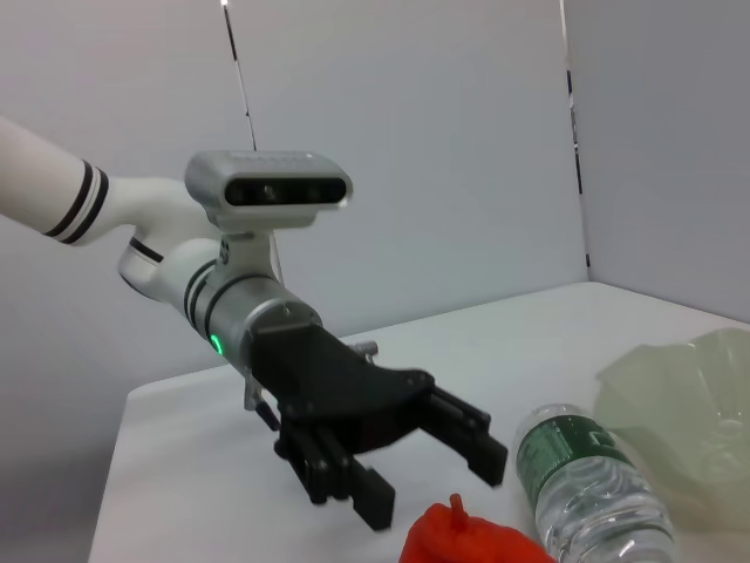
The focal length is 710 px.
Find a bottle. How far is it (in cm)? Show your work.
Pixel: (598, 510)
Opposite edges: (534, 511), (638, 473)
Size in the image = √((638 - 534)² + (511 - 473)²) = 111 px
Real size ≈ 5.5 cm
Depth = focal length · real size / size in the image = 710 · 5.5 / 111 = 35.2 cm
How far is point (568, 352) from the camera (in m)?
0.701
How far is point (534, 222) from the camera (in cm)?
95.0
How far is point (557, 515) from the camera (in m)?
0.344
